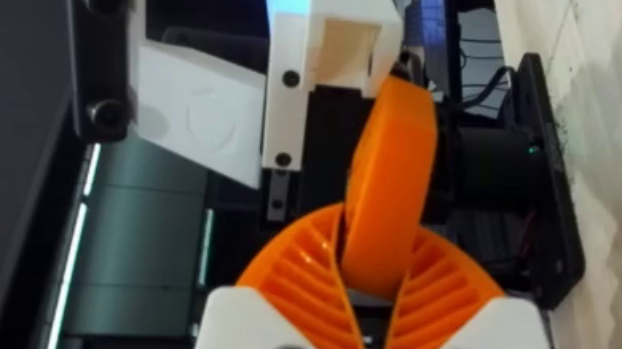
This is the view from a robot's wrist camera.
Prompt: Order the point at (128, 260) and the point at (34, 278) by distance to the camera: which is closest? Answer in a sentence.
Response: The point at (34, 278) is the nearer one.

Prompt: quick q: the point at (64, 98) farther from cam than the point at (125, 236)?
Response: no

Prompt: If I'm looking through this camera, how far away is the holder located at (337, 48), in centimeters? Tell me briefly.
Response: Somewhere near 23 centimetres.

